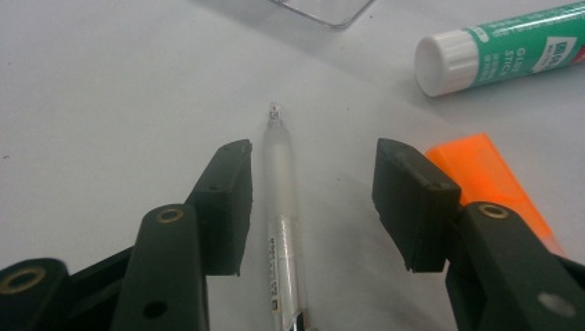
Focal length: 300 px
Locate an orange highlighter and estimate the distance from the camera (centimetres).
(484, 171), 10 centimeters
